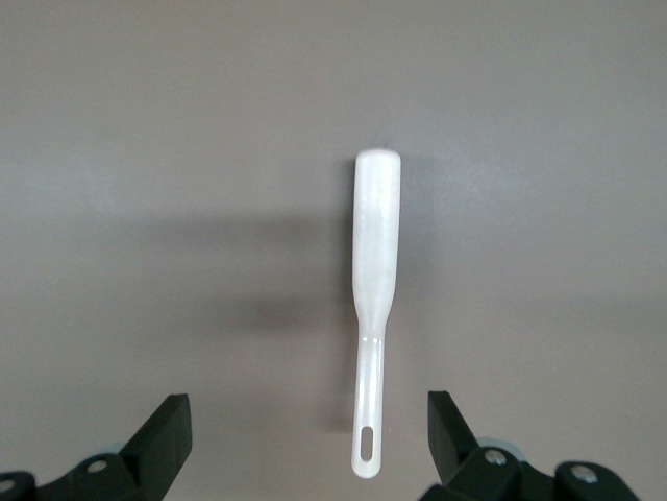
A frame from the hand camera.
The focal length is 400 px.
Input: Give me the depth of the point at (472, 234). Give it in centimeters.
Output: 39.1 centimeters.
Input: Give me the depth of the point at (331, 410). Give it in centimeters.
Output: 42.3 centimeters.
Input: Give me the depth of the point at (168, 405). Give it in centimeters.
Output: 14.3 centimeters.
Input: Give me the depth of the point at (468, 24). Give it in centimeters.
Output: 36.8 centimeters.
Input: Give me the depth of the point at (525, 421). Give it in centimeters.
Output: 41.0 centimeters.
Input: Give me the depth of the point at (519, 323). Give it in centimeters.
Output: 39.9 centimeters.
